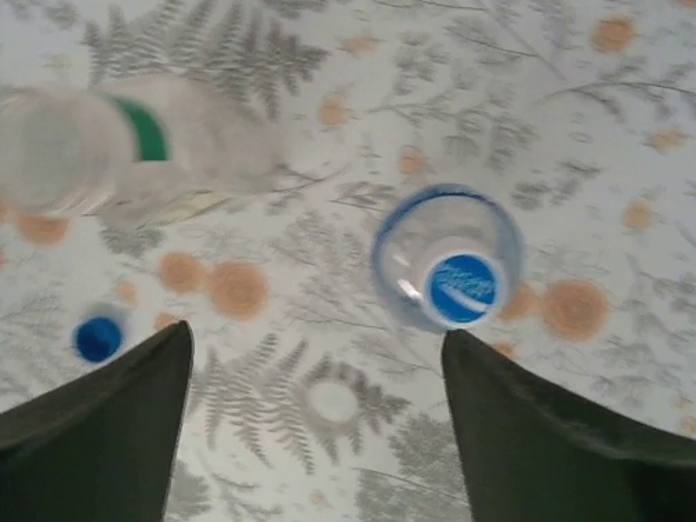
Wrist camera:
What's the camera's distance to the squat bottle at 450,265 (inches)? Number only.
7.4
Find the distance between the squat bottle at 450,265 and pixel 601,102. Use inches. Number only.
7.9
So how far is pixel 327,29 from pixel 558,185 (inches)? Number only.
6.6
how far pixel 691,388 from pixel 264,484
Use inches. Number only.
11.4
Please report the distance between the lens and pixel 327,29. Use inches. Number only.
13.0
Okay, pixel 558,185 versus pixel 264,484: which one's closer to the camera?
pixel 558,185
